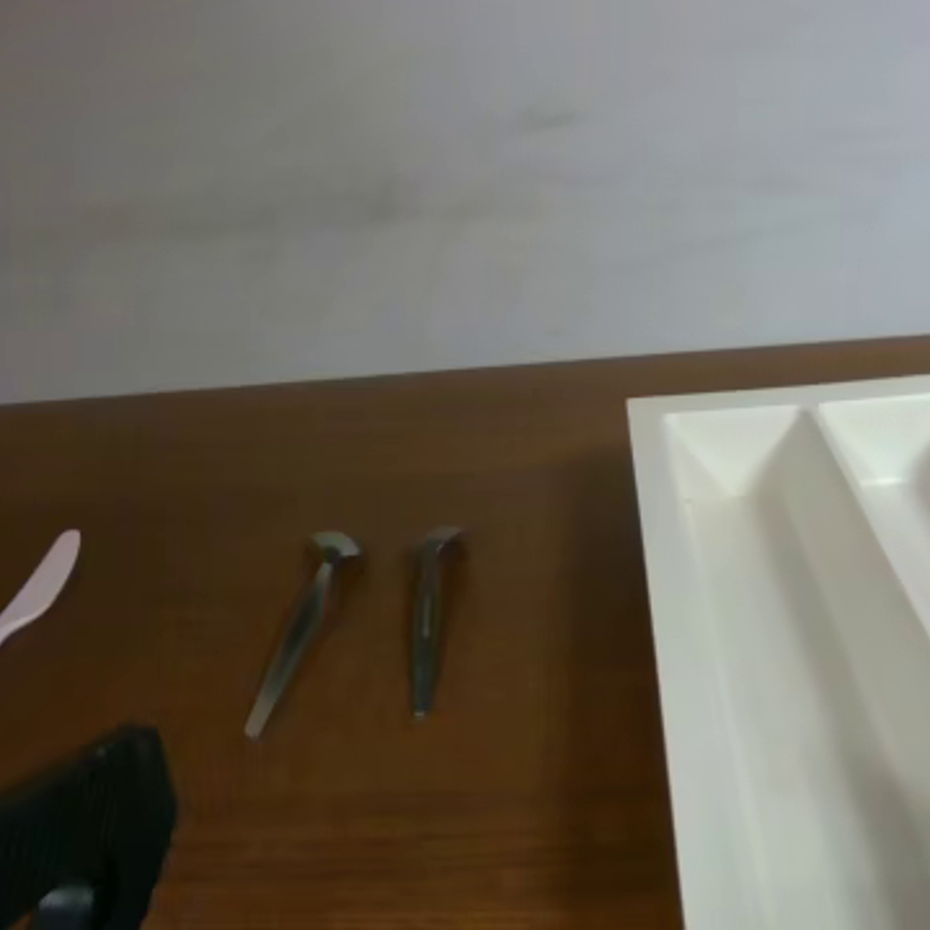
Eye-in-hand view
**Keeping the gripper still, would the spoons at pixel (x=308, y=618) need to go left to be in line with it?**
nope

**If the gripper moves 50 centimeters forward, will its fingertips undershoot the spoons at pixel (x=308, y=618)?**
nope

